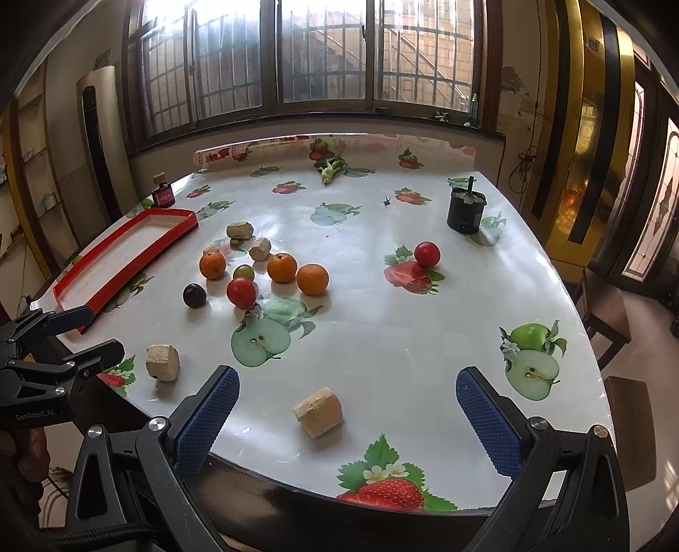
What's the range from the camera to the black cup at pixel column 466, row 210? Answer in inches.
~14.4 in
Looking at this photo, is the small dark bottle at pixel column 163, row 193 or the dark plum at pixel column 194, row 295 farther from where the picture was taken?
The small dark bottle
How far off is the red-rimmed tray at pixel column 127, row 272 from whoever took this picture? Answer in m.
~0.292 m
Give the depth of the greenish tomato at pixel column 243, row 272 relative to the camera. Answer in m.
~0.284 m
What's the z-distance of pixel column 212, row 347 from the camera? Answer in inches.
~9.0 in
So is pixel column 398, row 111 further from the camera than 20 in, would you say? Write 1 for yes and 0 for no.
1
